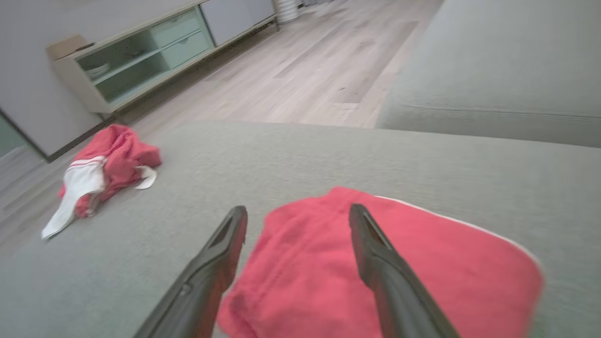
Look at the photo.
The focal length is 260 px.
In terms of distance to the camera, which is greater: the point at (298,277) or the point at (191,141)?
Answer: the point at (191,141)
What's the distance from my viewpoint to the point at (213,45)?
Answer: approx. 220.1 cm
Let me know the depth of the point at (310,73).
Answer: approx. 165.7 cm
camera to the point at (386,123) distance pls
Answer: approx. 50.1 cm
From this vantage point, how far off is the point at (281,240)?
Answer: approx. 14.5 cm
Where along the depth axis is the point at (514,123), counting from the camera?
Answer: approx. 38.0 cm
